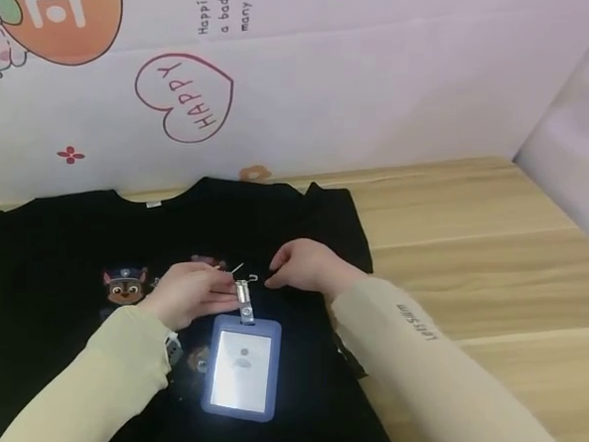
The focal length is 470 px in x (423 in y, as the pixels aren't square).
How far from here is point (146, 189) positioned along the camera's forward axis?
0.642 m

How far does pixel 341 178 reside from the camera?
27.78 inches

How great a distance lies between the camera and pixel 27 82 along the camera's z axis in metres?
0.474

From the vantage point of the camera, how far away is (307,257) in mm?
479

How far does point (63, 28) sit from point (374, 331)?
1.381 feet

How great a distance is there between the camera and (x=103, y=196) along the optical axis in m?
0.632

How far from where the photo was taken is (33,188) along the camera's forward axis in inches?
23.31

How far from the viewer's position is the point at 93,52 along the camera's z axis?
463 millimetres

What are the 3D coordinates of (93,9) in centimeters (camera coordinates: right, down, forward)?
(-18.9, -22.8, 43.0)

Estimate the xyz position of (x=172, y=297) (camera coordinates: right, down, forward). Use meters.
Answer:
(-0.109, 0.079, 0.421)

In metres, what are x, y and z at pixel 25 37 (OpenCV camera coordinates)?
(-0.264, -0.209, 0.431)

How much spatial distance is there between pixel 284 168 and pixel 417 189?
0.179 m

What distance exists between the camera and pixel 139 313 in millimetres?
393

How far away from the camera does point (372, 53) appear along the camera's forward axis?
1.890 ft
